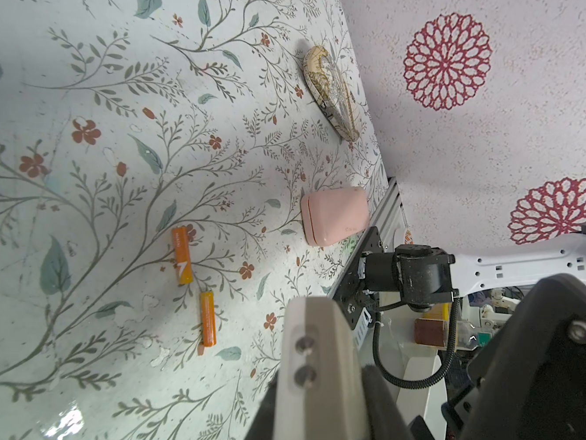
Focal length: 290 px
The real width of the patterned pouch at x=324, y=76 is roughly 54mm.
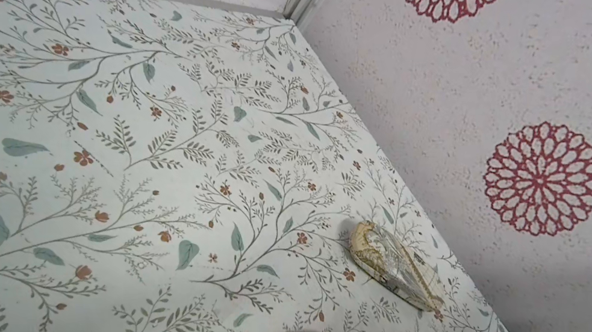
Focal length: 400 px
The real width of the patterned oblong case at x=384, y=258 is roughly 57mm.
